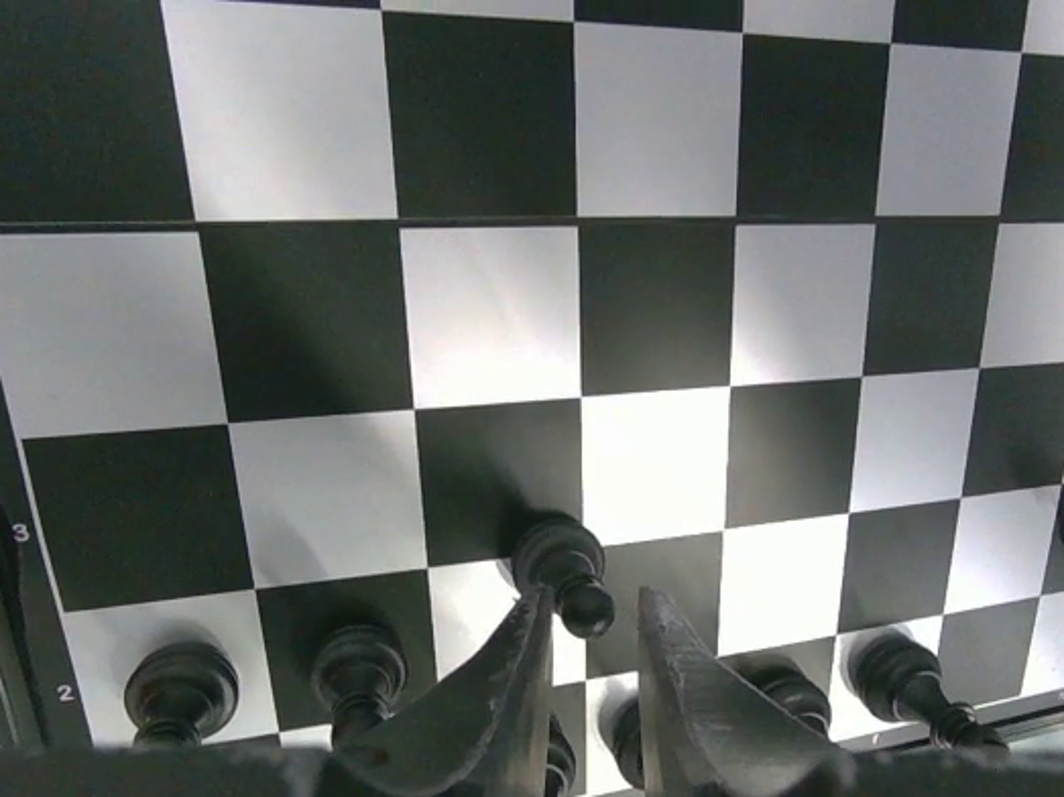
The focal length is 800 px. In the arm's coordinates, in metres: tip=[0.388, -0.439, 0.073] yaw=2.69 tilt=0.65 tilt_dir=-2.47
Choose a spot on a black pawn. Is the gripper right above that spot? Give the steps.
Black pawn: at (560, 572)
Where the gripper would land: (565, 553)
Offset right in the image ≈ 0.000 m
Offset up in the image ≈ -0.004 m
Image right, in the arm's axes = (cos(yaw), sin(yaw)) = (cos(2.69), sin(2.69)) = (-0.900, 0.436)
Image up, in the arm's axes = (-sin(yaw), cos(yaw)) = (-0.436, -0.900)
Move = offset right × image right + offset up × image up = 0.000 × (-0.900, 0.436) + (-0.004) × (-0.436, -0.900) = (0.002, 0.004) m
New position = tip + move = (0.388, -0.439) + (0.002, 0.004) = (0.390, -0.435) m
Length of the move = √(0.002² + 0.004²) = 0.004 m
Lined up (within 0.02 m)? 0.004 < 0.02, so yes
